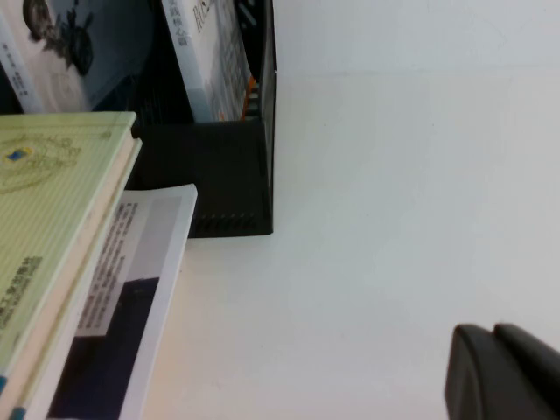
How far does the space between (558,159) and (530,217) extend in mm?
83

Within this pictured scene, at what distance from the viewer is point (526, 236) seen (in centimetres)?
35.4

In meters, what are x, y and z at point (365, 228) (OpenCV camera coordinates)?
(0.060, 0.005, 0.367)

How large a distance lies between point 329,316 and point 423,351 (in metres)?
0.055

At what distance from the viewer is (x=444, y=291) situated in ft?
1.047

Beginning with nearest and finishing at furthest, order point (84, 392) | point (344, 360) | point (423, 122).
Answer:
1. point (84, 392)
2. point (344, 360)
3. point (423, 122)

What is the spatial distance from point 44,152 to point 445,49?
0.411 m

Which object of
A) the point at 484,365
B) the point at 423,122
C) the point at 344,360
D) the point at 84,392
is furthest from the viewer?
the point at 423,122

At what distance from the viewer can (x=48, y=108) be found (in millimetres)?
355

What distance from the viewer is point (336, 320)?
30.6 centimetres

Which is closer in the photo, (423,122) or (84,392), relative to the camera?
(84,392)

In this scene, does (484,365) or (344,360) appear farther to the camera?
(344,360)

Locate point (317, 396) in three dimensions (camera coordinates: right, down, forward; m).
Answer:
(0.020, 0.088, 0.269)

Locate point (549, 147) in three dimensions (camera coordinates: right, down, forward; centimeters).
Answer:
(21.9, -6.0, 43.4)

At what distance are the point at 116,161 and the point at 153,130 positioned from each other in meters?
0.035

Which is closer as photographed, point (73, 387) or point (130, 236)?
point (73, 387)

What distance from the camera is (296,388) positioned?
0.273 m

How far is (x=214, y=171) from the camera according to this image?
32.7 cm

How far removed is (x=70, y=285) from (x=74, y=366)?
0.038 meters

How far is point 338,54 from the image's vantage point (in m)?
0.547

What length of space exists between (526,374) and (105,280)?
0.748 feet

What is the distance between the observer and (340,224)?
1.222 feet

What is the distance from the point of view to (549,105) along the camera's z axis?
0.488 metres
